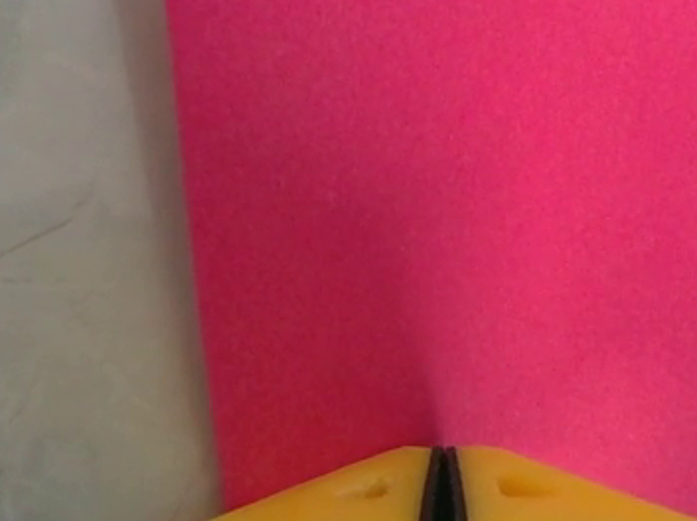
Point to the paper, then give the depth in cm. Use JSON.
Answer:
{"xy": [506, 170], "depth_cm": 9.0}

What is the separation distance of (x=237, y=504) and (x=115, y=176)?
36 millimetres

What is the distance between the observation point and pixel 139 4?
0.063 metres

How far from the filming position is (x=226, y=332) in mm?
76

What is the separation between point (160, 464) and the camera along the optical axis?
0.076 meters

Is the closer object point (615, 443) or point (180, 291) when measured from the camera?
point (180, 291)

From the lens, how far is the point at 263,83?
0.235ft

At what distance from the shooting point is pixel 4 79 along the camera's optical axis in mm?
60

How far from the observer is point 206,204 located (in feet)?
0.235

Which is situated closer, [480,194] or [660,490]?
[480,194]

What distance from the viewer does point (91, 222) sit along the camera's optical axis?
67mm

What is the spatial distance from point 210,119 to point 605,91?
0.170ft

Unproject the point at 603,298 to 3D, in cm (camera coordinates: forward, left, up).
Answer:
(10.4, -3.5, -0.5)

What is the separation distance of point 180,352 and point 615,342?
0.063m

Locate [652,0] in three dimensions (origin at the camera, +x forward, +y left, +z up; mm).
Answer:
(94, -39, 34)

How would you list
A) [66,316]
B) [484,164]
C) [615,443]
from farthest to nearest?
[615,443] → [484,164] → [66,316]

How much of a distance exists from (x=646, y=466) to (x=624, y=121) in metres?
0.056

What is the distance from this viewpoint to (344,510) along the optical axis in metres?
0.076
